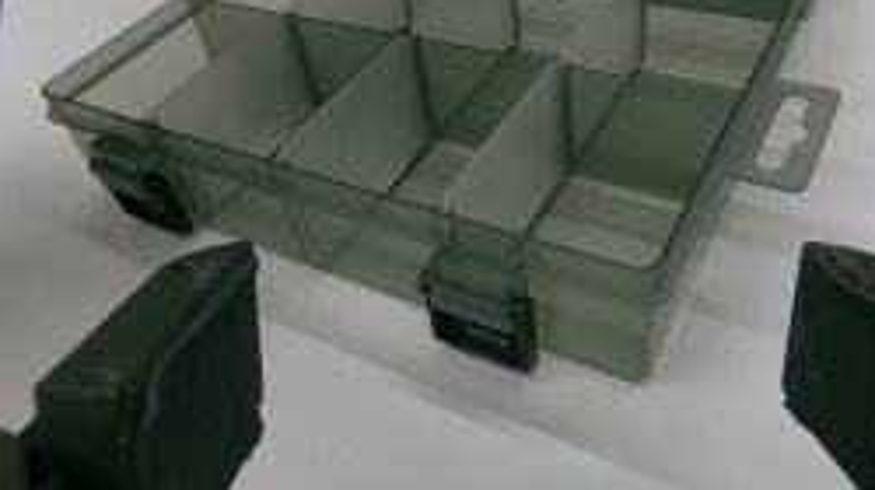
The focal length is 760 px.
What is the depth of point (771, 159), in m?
0.183
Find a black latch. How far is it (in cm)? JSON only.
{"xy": [481, 309], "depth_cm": 17.1}
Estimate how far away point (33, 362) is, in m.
0.209
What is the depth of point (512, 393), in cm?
18.2
